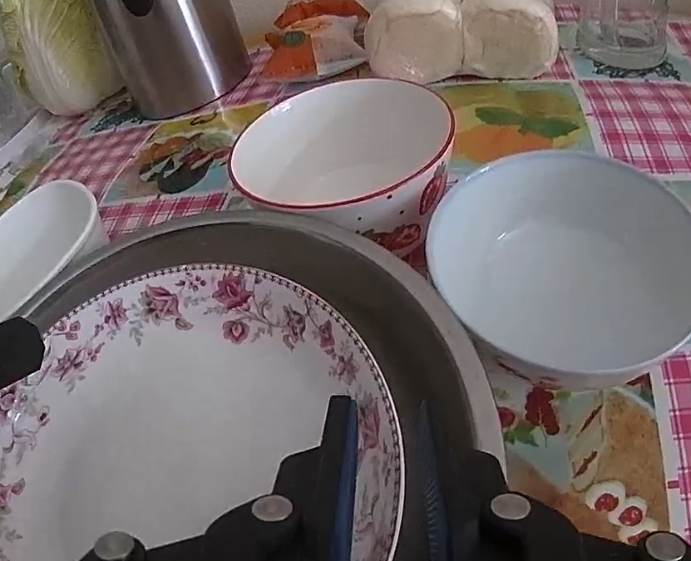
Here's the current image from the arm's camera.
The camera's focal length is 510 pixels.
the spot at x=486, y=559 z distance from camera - 6.9 cm
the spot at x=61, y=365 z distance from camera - 20.5 cm
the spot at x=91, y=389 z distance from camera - 20.7 cm
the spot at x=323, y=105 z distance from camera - 28.9 cm
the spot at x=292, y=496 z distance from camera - 8.8 cm
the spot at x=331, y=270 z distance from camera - 19.4 cm
